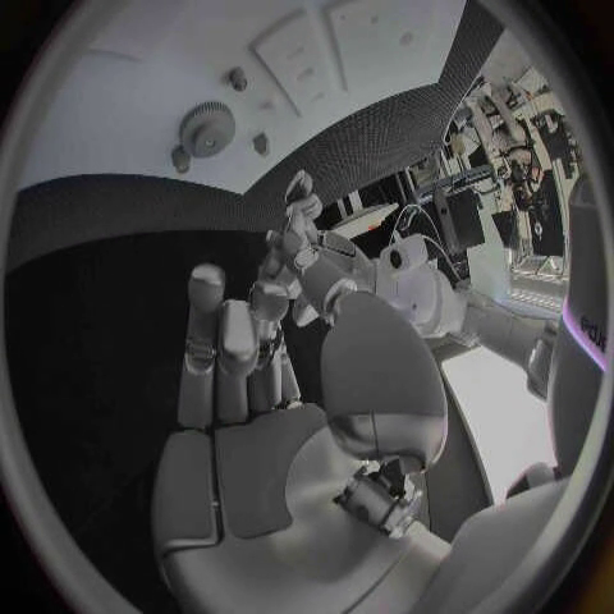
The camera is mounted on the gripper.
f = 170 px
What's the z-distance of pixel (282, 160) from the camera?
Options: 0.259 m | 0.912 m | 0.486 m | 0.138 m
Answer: 0.259 m
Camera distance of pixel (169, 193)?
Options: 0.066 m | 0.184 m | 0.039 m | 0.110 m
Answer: 0.184 m
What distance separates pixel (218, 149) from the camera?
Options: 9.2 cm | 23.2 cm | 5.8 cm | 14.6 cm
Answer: 14.6 cm
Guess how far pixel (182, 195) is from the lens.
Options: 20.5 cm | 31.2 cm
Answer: 20.5 cm
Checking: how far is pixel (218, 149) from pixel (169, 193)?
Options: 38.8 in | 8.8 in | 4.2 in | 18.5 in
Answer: 4.2 in
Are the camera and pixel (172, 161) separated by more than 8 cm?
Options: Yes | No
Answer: Yes
